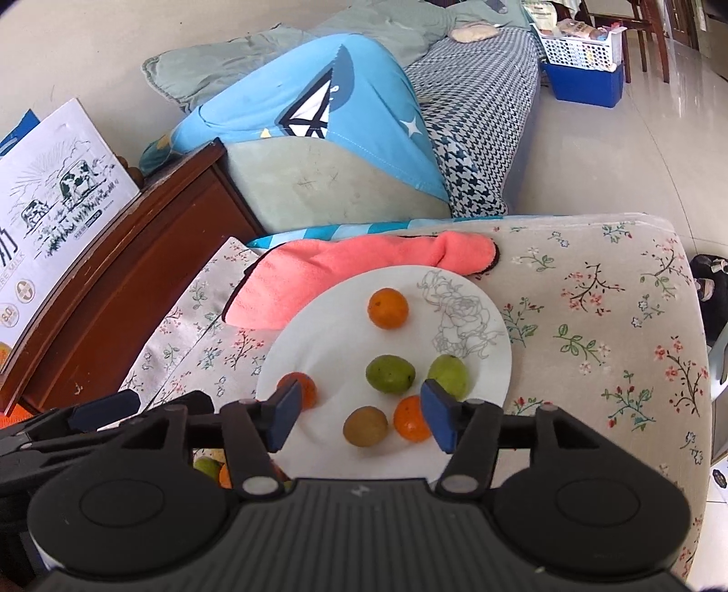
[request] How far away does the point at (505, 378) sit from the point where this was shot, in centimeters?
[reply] The point at (505, 378) sits about 20.0 cm away.
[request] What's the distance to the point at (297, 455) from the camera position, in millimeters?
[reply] It's about 224 mm away.
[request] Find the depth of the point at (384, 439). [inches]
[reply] It's roughly 8.5 in from the lens.
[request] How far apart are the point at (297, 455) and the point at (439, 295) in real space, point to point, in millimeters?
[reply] Somewhere around 167 mm.
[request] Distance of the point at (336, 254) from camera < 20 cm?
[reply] No
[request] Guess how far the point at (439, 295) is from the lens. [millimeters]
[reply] The point at (439, 295) sits about 274 mm away.
